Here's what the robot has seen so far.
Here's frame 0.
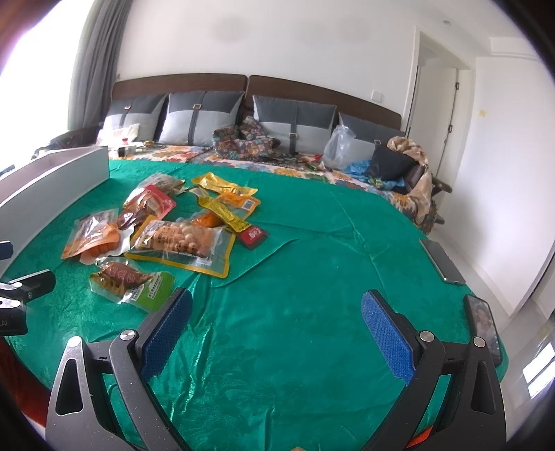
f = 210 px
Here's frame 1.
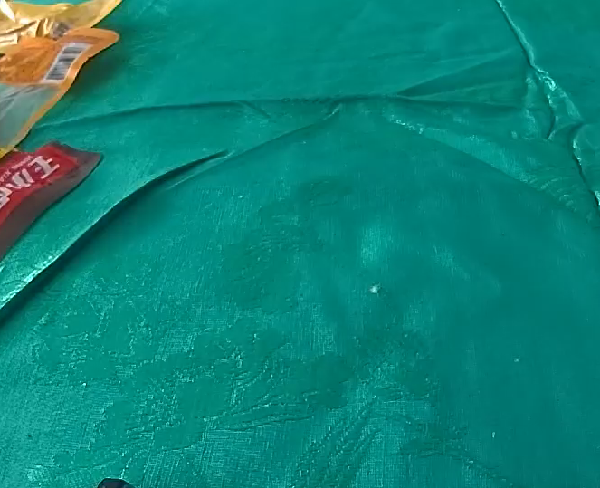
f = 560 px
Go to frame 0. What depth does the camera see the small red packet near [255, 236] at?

Somewhere near 34.8 cm.

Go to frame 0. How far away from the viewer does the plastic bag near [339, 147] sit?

Approximately 132.3 cm.

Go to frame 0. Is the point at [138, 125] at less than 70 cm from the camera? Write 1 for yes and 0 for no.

0

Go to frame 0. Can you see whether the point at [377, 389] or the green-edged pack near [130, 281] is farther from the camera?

Probably the green-edged pack near [130, 281].

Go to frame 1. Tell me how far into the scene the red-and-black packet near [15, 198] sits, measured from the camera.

Estimated at 19.2 cm.

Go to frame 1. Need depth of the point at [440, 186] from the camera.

It's roughly 18.1 cm from the lens.

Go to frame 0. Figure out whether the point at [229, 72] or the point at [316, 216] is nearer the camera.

The point at [316, 216], by the look of it.

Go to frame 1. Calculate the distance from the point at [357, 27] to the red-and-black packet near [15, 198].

approx 19.2 cm

